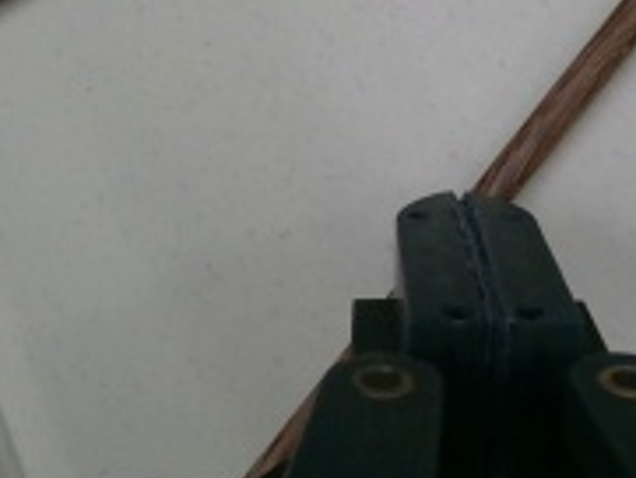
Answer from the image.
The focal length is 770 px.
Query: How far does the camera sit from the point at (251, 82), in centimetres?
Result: 12.9 cm.
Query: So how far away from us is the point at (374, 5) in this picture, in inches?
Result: 5.0 in.
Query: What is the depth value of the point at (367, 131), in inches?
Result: 4.8 in.
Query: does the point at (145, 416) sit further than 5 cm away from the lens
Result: Yes.
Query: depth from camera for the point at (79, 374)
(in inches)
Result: 4.9 in.
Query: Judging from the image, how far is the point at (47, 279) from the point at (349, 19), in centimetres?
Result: 6.6 cm.
